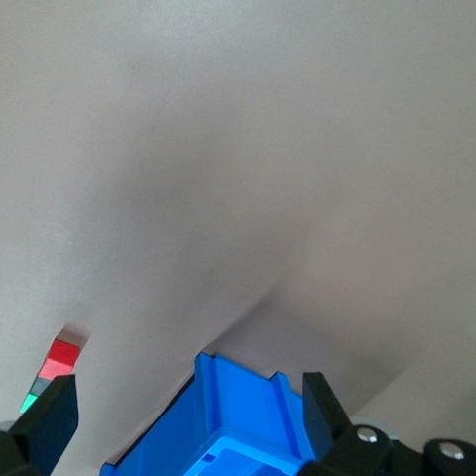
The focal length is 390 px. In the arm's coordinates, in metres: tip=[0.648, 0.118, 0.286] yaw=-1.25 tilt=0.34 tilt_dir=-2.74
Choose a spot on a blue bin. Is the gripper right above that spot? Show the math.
Blue bin: at (234, 421)
Going straight down, the gripper lands at: (193, 179)
Gap right in the image ~ 0.037 m
Gap up in the image ~ -0.249 m
Image right, in the arm's axes = (cos(yaw), sin(yaw)) = (cos(-1.25), sin(-1.25)) = (0.315, -0.949)
Image up, in the arm's axes = (-sin(yaw), cos(yaw)) = (0.949, 0.315)
Move = gap right * image right + gap up * image up = 0.037 * (0.315, -0.949) + (-0.249) * (0.949, 0.315) = (-0.225, -0.114) m
Goal = tip + move = (0.648, 0.118) + (-0.225, -0.114) = (0.423, 0.004) m
Distance to move = sqrt((-0.225)**2 + (-0.114)**2) = 0.252 m
Lined up (within 0.02 m)? 0.252 >= 0.02, so no
